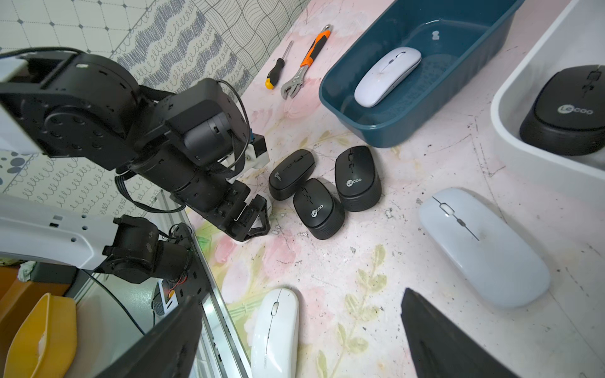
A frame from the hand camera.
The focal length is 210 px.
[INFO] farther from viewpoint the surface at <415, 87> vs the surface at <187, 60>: the surface at <187, 60>
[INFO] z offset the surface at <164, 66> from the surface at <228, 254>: 13.1 cm
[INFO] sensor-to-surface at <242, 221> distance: 29.3 cm
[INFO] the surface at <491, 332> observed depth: 18.8 cm
